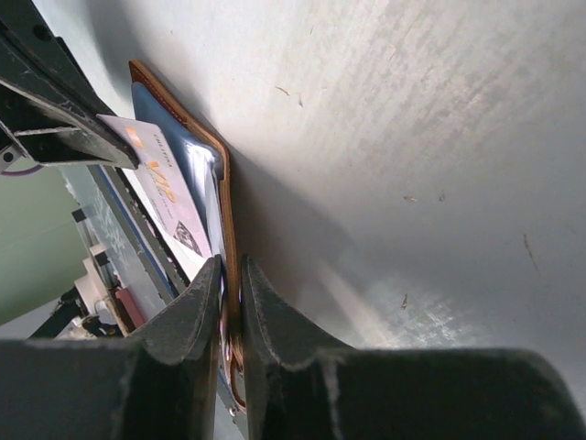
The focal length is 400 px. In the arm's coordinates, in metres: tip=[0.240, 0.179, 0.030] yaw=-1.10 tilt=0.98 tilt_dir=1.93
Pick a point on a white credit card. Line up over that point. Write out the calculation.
White credit card: pixel (157, 173)
Where the gripper would land: (279, 239)
Offset right in the image ≈ -0.081 m
Offset up in the image ≈ -0.014 m, after correcting for the viewing angle (in raw pixels, the point is above the landing spot)
Image right, in the arm's axes = (cos(yaw), sin(yaw)) = (cos(-1.10), sin(-1.10)) = (0.454, -0.891)
Image up, in the arm's axes = (-sin(yaw), cos(yaw)) = (0.891, 0.454)
Move = offset right × image right + offset up × image up = -0.081 × (0.454, -0.891) + (-0.014) × (0.891, 0.454) = (-0.049, 0.066) m
Target = tip + move = (0.240, 0.179) + (-0.049, 0.066) = (0.191, 0.245) m
Distance to move = √((-0.049)² + 0.066²) = 0.082 m
Lined up before the move (within 0.02 m)? 0.082 ≥ 0.02, so no
